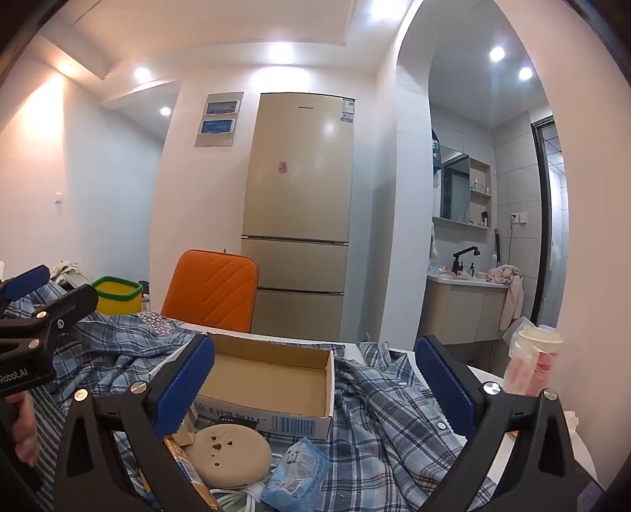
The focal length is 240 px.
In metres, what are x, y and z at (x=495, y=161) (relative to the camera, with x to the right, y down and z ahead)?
(1.702, -0.981, 1.657)

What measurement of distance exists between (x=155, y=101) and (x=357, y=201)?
2431 millimetres

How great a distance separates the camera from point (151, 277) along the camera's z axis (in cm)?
163.2

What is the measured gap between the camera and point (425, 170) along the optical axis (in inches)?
47.98

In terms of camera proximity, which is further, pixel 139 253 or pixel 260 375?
pixel 139 253

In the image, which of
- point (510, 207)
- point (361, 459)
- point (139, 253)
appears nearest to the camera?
point (361, 459)

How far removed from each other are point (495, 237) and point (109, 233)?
4.143 metres

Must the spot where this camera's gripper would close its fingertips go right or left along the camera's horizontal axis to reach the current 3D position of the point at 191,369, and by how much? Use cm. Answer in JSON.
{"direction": "left", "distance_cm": 5.1}

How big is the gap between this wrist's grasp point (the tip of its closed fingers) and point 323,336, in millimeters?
1119

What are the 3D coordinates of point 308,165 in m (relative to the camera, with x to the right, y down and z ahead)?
(-0.032, -0.491, 1.121)

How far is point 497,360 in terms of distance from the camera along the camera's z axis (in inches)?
58.31

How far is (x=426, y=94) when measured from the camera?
1.156 meters

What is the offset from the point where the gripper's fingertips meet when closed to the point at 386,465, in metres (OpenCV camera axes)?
(0.074, 0.173, 0.051)

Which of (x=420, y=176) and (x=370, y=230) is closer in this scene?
(x=420, y=176)

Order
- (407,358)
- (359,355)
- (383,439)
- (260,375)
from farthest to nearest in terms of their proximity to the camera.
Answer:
(359,355)
(407,358)
(260,375)
(383,439)

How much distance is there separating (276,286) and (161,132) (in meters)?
3.082

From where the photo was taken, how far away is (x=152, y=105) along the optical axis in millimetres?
1796

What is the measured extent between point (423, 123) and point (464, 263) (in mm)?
1121

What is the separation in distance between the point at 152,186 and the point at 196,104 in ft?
6.138

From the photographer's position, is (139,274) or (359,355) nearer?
(359,355)

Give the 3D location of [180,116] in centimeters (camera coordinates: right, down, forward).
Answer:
(-112.8, -124.7, 151.2)

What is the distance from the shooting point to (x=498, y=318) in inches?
52.21

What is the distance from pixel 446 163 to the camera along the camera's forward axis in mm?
1630

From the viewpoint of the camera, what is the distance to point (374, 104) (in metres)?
1.585

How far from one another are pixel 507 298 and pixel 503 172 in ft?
3.829

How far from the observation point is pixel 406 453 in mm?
183

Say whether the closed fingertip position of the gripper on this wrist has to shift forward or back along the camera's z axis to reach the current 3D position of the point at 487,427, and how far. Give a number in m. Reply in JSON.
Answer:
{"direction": "back", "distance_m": 0.087}
